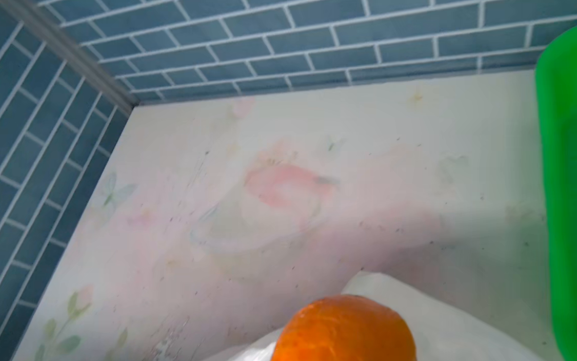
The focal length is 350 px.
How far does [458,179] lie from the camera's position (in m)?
0.447

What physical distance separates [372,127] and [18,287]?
0.729m

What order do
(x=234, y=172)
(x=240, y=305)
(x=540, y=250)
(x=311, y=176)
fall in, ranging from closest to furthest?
(x=540, y=250) → (x=240, y=305) → (x=311, y=176) → (x=234, y=172)

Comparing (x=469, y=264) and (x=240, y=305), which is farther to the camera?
(x=240, y=305)

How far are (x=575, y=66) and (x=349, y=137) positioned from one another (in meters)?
0.298

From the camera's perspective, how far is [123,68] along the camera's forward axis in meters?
0.840

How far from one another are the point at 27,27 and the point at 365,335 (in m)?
0.891

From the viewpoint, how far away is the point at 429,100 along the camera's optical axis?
1.749 ft

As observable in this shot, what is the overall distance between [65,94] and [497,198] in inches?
33.17

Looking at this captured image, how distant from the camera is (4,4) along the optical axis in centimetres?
73.2

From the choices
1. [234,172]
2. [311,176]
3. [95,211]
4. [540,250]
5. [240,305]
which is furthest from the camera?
[95,211]

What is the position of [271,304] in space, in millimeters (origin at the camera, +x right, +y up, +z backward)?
(-23, -166, -474)

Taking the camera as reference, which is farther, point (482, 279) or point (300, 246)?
point (300, 246)

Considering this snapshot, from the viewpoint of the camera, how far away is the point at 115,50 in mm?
798

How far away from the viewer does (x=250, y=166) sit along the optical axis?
0.627 m

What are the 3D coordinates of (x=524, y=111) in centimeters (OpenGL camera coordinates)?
(32.4, 8.7, -45.6)

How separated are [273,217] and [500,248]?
32.4 cm

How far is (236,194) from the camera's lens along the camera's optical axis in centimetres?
61.1

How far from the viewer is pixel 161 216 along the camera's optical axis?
66.5cm

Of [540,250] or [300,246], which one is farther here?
[300,246]

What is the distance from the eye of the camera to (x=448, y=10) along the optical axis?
1.622 feet

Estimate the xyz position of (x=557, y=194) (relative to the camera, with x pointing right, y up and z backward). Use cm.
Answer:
(24.8, -1.1, -29.1)

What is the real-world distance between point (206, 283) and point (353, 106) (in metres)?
0.360
